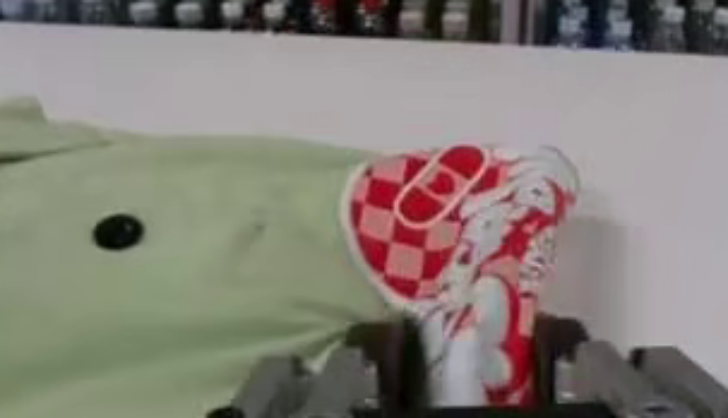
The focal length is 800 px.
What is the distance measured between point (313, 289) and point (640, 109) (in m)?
0.199

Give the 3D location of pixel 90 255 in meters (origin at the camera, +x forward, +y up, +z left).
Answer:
(0.281, -0.016, 0.089)

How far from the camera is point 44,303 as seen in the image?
27.2 centimetres

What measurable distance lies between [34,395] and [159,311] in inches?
1.65

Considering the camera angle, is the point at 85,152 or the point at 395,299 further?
the point at 85,152

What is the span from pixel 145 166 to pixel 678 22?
3.629ft

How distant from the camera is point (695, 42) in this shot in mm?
1240

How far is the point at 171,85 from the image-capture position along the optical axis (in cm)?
41.1

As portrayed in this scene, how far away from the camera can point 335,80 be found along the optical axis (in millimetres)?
414

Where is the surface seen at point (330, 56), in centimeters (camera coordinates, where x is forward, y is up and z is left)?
(44.6, 8.3, 1.7)

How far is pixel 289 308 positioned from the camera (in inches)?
10.25

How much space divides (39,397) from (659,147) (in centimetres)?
25.4

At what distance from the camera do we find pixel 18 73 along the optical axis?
1.416 ft

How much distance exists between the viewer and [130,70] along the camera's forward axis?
0.433 metres

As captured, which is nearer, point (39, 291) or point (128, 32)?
point (39, 291)

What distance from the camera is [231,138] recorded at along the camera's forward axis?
0.310 meters

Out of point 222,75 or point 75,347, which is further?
point 222,75
